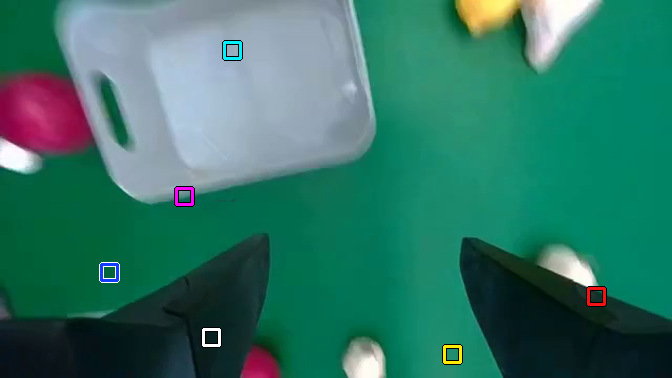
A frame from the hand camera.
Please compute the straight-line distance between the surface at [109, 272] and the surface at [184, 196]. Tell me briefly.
About 12.7 centimeters, straight-line.
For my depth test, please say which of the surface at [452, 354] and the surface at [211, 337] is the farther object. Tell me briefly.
The surface at [452, 354] sits farther back.
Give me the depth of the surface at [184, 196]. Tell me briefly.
33.3 centimeters or so.
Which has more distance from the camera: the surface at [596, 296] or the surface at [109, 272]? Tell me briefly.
The surface at [109, 272] is more distant.
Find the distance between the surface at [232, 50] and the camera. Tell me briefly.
Somewhere near 29.5 centimeters.
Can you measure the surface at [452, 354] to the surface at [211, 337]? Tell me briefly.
Around 33.8 centimeters, point to point.
